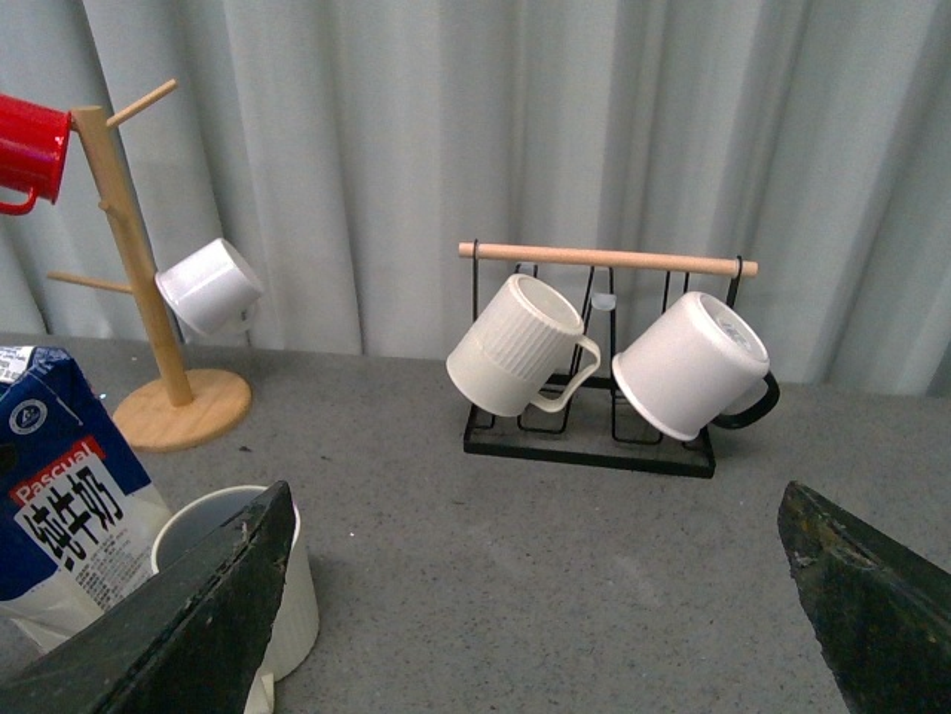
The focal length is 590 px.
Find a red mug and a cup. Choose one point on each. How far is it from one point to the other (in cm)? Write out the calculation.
Red mug: at (34, 133), depth: about 41.3 cm
Cup: at (526, 333), depth: about 45.7 cm
Difference across the image: about 37.7 cm
Depth difference = 45.7 - 41.3 = 4.4 cm
Total distance = sqrt(difference across the image^2 + depth difference^2) = sqrt(37.7^2 + 4.4^2) = 38.0 cm
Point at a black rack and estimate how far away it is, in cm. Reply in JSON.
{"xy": [599, 430], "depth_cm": 56.5}
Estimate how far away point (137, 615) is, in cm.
6.7
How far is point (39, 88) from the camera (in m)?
0.556
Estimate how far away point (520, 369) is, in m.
0.473
